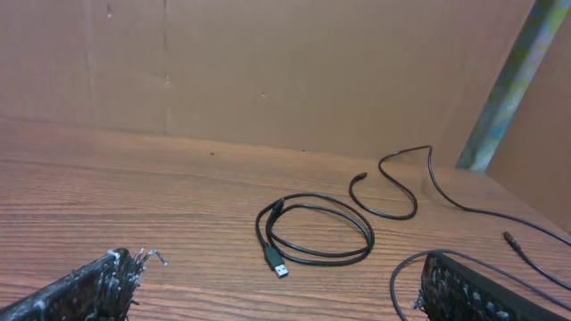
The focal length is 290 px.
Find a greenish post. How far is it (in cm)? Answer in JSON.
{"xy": [508, 80], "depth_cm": 60.2}
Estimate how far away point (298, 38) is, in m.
0.550
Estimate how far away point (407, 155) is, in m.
0.665
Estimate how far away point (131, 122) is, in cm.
60.7
